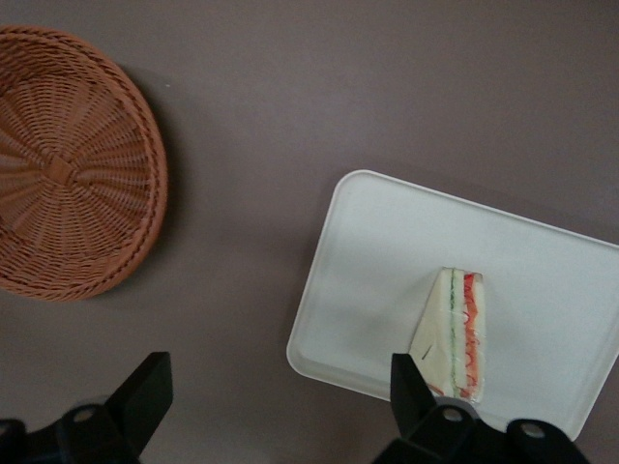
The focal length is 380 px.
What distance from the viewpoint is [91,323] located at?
490 millimetres

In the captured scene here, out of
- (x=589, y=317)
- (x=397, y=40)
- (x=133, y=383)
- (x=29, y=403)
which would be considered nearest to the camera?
(x=133, y=383)

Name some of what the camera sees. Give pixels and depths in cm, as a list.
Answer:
- sandwich (455, 333): 39.8 cm
- tray (388, 250): 44.9 cm
- basket (68, 165): 44.1 cm

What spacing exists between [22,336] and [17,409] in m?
0.11

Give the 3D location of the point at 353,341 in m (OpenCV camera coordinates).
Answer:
(0.052, 0.132, 0.472)

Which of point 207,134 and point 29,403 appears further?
point 29,403

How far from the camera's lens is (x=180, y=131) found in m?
0.44

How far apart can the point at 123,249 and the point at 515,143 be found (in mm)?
471

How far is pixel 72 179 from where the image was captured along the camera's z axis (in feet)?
1.46

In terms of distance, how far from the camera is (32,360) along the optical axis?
19.88 inches

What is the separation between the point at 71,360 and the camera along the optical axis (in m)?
0.50

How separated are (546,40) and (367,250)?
0.30m

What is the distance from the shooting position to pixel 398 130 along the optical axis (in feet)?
1.40

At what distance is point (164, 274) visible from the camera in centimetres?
47.2

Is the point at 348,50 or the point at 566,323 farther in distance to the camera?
the point at 566,323

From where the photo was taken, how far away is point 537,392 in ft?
1.53

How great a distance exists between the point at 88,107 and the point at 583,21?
1.801 feet

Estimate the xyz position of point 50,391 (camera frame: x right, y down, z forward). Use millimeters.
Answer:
(-359, 211, 512)
